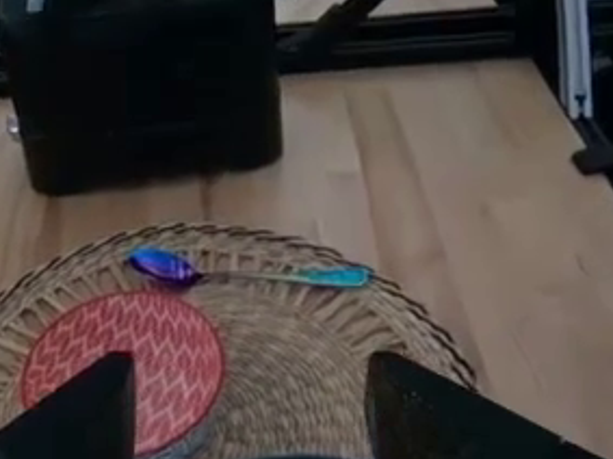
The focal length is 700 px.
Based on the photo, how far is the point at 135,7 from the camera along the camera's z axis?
20.51 inches

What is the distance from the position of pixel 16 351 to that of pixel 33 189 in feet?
0.619

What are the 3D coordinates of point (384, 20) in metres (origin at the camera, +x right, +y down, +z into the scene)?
(0.079, -0.222, 0.781)

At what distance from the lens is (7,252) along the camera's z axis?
550 mm

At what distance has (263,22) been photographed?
55.0 cm

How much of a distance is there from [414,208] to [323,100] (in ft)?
0.578

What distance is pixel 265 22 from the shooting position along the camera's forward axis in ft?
1.811

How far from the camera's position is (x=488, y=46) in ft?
2.502

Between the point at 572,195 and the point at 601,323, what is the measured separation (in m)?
0.137

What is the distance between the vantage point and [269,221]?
581 millimetres

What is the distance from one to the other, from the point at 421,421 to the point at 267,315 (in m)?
0.417

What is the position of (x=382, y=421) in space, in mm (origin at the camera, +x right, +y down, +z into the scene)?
(11, 27, 102)

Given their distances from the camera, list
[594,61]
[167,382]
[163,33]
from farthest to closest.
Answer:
[594,61]
[163,33]
[167,382]

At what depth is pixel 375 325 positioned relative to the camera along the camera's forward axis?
1.633 feet

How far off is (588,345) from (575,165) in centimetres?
19.8

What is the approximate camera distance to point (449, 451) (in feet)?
0.267

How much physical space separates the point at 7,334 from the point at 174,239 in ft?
0.492

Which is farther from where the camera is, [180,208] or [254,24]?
[180,208]

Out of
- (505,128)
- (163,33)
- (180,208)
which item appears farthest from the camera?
(505,128)

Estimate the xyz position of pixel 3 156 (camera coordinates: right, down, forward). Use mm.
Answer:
(-292, -71, 645)

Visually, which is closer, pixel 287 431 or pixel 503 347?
pixel 287 431

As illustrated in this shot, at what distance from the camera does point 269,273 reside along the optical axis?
52.9 cm
